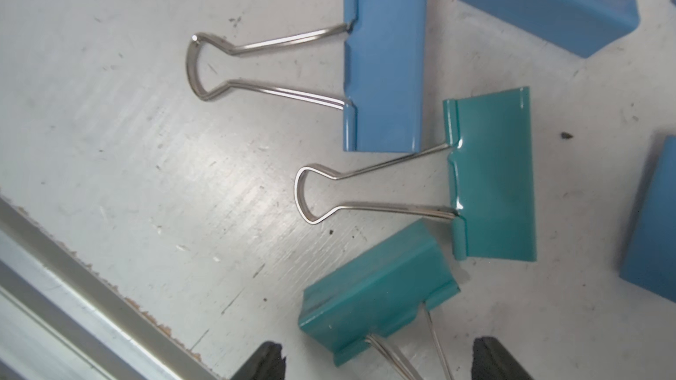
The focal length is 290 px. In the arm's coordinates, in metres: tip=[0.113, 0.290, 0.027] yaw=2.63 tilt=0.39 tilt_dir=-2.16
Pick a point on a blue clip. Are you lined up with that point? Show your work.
Blue clip: pixel (386, 54)
Where the gripper would land: (365, 342)
Offset right in the picture ~ 0.005 m
Offset up in the picture ~ 0.087 m
Picture right, in the arm's axes = (cos(yaw), sin(yaw)) = (cos(2.63), sin(2.63)) = (-0.872, 0.490)
Picture up, in the arm's axes = (-sin(yaw), cos(yaw)) = (-0.490, -0.872)
Move = offset right * picture right + offset up * picture up = 0.005 * (-0.872, 0.490) + 0.087 * (-0.490, -0.872) = (-0.047, -0.073) m
Goal = tip + move = (0.113, 0.290) + (-0.047, -0.073) = (0.066, 0.217) m
Distance to move = sqrt((-0.047)**2 + (-0.073)**2) = 0.087 m
Lined up (within 0.02 m)? 0.087 >= 0.02, so no
